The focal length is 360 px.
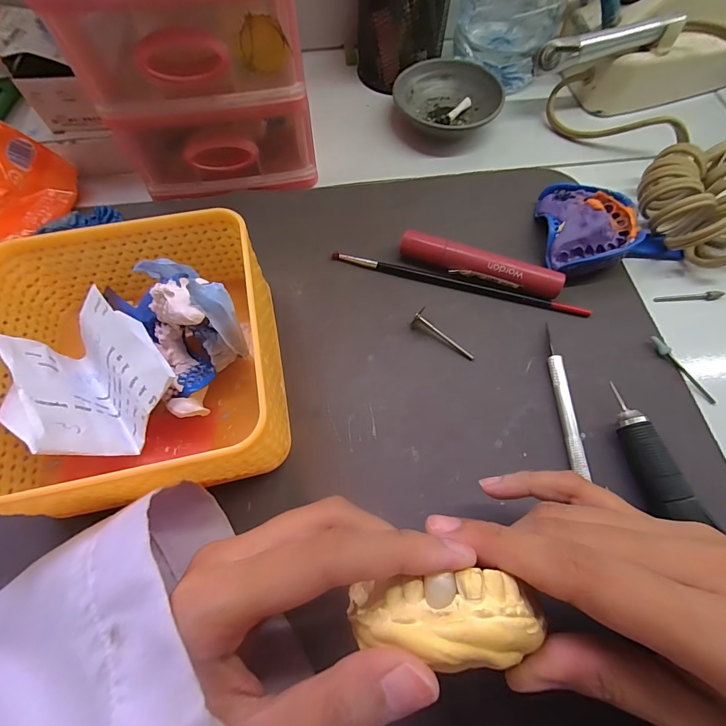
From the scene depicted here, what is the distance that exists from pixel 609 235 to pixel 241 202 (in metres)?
0.26

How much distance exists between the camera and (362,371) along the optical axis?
0.22m

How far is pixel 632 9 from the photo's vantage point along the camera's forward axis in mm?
286

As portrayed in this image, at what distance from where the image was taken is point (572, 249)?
24.0cm

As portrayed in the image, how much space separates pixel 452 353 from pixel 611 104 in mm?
280

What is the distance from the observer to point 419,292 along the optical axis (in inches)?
9.59

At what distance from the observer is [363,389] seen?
216mm

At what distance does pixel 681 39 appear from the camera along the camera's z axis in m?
0.30

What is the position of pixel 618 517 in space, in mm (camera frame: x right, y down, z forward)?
(89, 54, 126)

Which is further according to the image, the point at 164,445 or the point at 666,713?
the point at 164,445

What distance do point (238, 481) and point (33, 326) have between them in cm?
14.4

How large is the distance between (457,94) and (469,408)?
28.3cm

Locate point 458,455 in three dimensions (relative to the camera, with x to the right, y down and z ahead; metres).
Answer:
(0.053, 0.051, 0.200)

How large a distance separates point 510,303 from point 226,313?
177mm

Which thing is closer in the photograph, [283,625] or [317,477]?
[283,625]

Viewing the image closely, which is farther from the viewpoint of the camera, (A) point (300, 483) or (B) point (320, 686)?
(A) point (300, 483)

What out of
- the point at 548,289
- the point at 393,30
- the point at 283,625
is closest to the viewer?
the point at 283,625

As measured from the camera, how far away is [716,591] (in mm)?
98

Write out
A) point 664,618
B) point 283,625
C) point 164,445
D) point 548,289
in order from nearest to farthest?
1. point 664,618
2. point 283,625
3. point 164,445
4. point 548,289

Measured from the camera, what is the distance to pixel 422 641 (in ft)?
0.32

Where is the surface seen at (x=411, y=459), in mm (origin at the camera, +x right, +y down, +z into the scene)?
(27, 53, 199)

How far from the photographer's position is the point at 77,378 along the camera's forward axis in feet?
0.62

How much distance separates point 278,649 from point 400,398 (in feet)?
0.43
